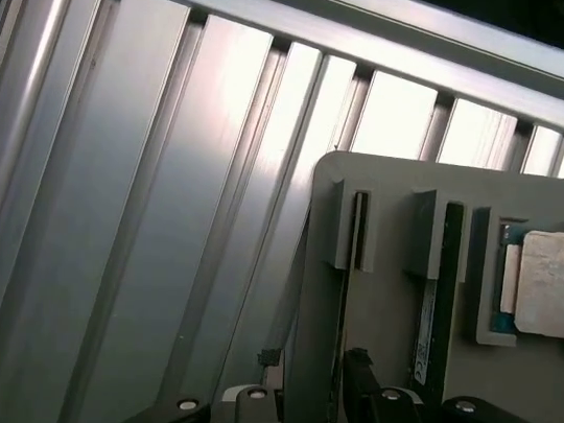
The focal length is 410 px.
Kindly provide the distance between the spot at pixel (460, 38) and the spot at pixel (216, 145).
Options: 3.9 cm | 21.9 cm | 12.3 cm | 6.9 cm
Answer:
12.3 cm
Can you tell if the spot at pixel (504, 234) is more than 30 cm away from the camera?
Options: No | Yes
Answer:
No
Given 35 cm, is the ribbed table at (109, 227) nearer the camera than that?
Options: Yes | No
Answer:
Yes
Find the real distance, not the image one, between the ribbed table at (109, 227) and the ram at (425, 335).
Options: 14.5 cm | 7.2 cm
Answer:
14.5 cm
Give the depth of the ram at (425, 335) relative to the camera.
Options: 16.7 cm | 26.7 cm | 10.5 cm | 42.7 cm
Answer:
16.7 cm
